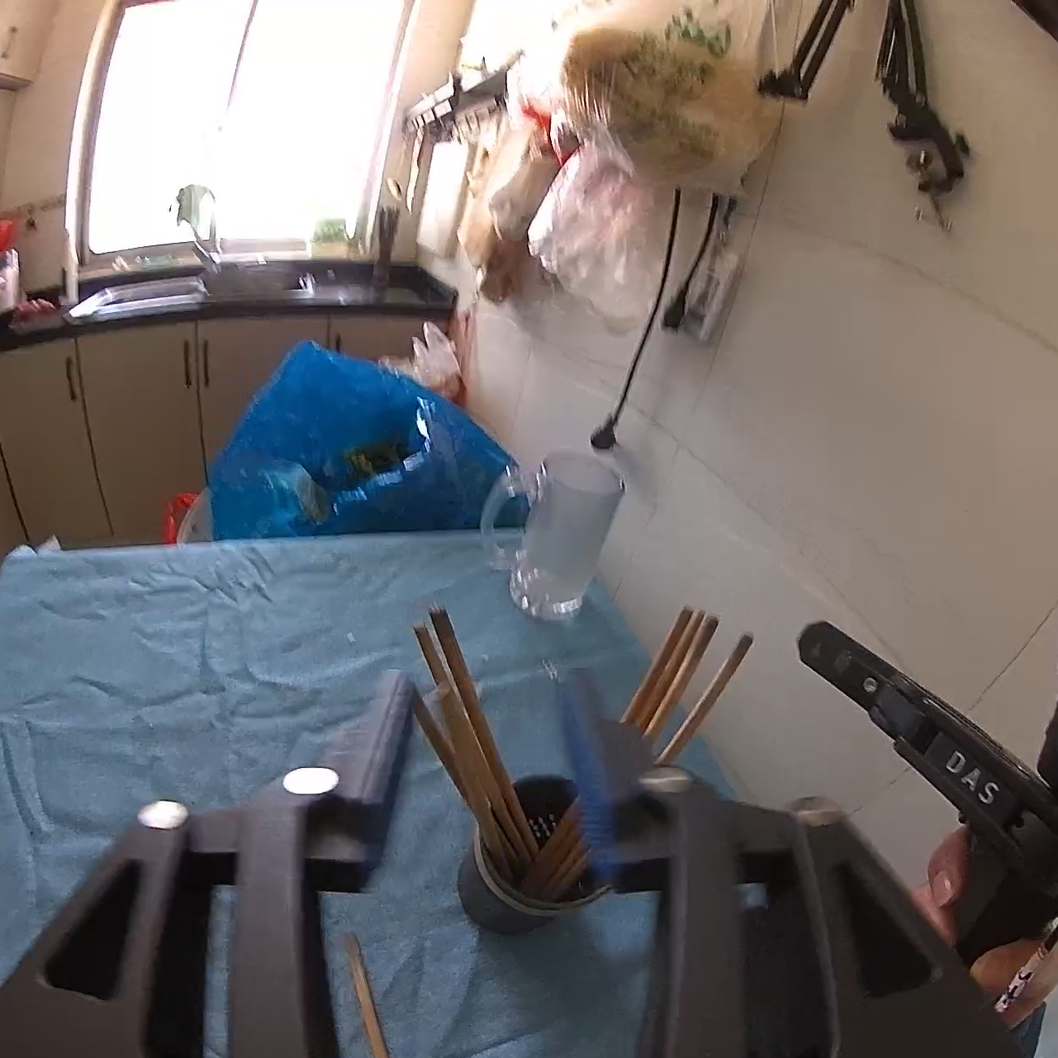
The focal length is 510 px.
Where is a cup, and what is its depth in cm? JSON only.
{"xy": [574, 494], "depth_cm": 44.1}
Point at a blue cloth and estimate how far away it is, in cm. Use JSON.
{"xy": [120, 680], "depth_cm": 33.9}
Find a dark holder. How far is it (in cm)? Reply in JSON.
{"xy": [491, 903], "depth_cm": 23.5}
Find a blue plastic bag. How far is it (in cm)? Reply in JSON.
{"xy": [344, 445], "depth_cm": 77.9}
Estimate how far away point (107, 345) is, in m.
0.989
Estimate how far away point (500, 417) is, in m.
1.076
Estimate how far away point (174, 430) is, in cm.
122.4
